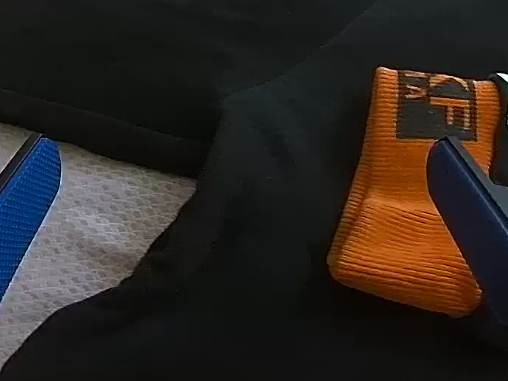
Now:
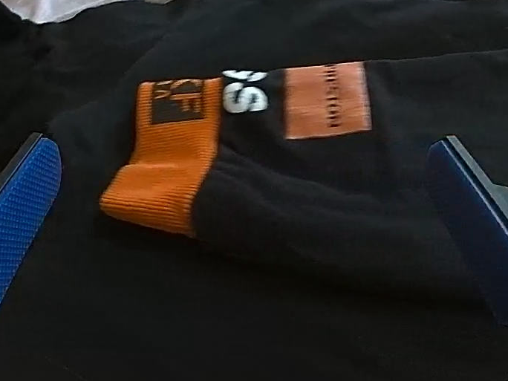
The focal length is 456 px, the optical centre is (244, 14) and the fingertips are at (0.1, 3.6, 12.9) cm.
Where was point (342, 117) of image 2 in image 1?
out of view
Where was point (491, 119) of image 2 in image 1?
out of view
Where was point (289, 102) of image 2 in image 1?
out of view
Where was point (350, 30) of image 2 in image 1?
out of view
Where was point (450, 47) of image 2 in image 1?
out of view
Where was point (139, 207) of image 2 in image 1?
[397, 278]
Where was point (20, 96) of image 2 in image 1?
[147, 44]
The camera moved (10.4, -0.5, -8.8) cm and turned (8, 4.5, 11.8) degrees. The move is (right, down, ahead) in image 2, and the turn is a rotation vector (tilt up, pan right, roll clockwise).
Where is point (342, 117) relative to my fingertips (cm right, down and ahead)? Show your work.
Match in image 1: out of view, so can't triangulate
Depth by eye ≈ 22.1 cm
Right of the camera ≈ 4.9 cm
Down from the camera ≈ 5.2 cm
Offset = (right, down, depth) − fingertips = (4.9, 5.2, 22.1) − (0.1, 3.6, 12.9) = (4.8, 1.6, 9.2) cm
Would the fingertips close on that exact spot? no
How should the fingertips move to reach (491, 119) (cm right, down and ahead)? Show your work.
Match in image 1: out of view, so can't triangulate
Depth by eye ≈ 19.7 cm
Right of the camera ≈ 12.2 cm
Down from the camera ≈ 5.1 cm
Offset = (right, down, depth) − fingertips = (12.2, 5.1, 19.7) − (0.1, 3.6, 12.9) = (12.1, 1.5, 6.8) cm
Would the fingertips close on that exact spot? no
